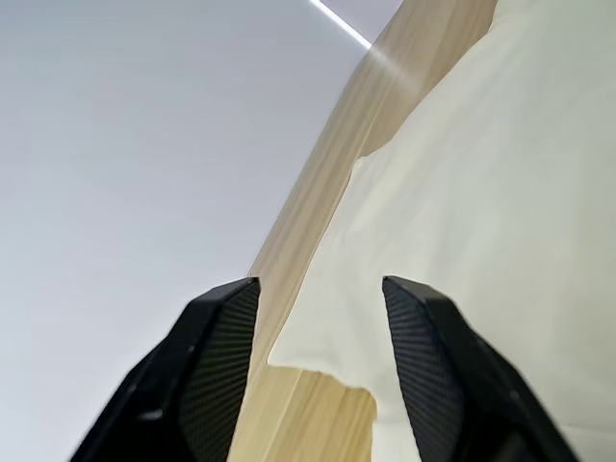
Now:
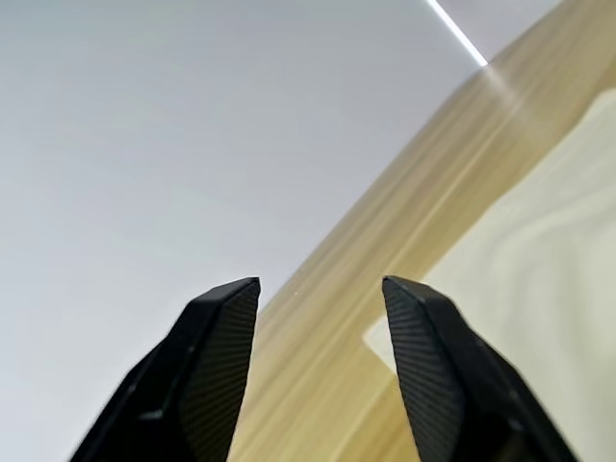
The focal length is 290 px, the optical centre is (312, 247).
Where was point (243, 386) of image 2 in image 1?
on the gripper
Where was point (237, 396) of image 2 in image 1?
on the gripper
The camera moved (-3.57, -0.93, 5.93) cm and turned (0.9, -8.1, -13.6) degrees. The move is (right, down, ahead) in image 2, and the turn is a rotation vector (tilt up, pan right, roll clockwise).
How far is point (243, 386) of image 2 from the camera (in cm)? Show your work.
In image 1: it moves with the camera, so can't triangulate
Depth by eye ≈ 8.2 cm
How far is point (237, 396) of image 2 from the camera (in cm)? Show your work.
In image 1: it moves with the camera, so can't triangulate
Depth by eye ≈ 7.7 cm
